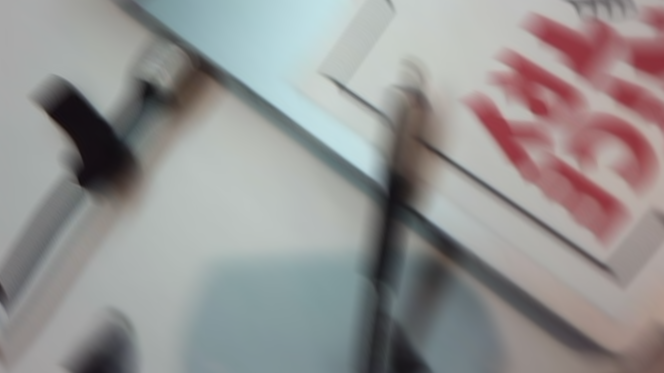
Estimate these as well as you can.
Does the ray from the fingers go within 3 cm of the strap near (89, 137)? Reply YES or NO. NO
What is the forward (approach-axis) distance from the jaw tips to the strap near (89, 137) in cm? 9.6
